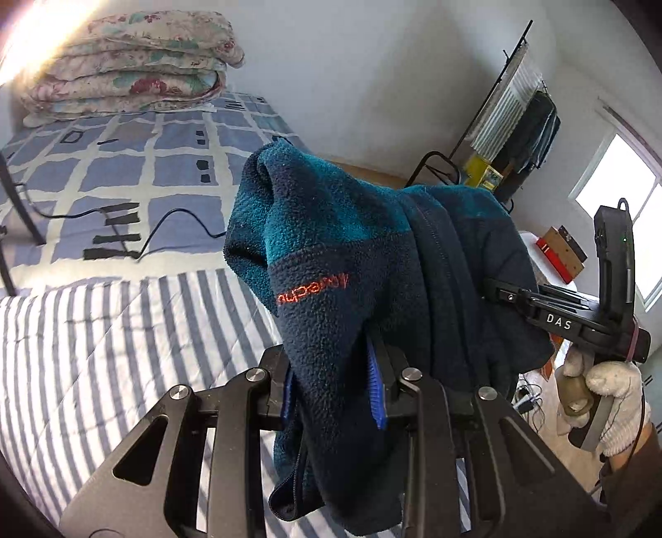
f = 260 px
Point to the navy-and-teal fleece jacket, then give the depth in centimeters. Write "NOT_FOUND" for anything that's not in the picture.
372,257, 11.5 centimeters
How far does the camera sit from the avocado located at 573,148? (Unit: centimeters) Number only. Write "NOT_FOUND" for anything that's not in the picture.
NOT_FOUND
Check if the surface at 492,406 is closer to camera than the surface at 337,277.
Yes.
